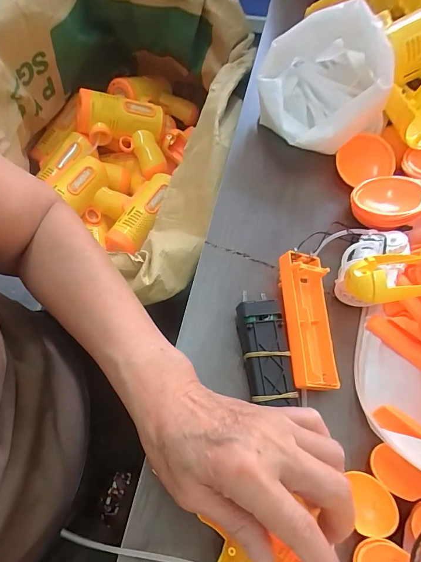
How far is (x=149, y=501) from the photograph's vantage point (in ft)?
0.726

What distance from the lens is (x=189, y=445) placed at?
0.564 ft

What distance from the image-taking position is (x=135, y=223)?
1.588 ft

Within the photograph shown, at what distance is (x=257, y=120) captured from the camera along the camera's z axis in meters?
0.419

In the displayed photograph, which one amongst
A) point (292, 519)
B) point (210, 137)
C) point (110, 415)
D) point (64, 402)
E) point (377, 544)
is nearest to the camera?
point (292, 519)

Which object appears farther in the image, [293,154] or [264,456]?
[293,154]

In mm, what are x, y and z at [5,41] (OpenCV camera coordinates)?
(-259, -291, 429)

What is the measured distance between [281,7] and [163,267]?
0.449 metres

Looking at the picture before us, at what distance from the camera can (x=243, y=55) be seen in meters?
0.541

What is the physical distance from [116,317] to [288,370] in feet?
0.441

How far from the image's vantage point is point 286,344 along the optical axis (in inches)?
10.72

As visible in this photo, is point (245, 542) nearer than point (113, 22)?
Yes

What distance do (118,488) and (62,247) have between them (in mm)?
341

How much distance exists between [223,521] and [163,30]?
25.61 inches

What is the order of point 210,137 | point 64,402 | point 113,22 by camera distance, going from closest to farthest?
point 64,402 → point 210,137 → point 113,22

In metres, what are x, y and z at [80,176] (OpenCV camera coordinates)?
(-0.191, -0.143, 0.484)

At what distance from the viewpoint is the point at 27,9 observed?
0.432 meters

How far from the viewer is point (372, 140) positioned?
0.390m

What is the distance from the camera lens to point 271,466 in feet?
0.546

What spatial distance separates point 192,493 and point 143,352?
3.52 inches

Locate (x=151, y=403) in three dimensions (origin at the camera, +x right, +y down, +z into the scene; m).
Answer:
(-0.037, 0.075, 0.194)

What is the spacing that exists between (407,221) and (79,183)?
392mm

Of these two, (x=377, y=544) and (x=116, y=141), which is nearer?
(x=377, y=544)
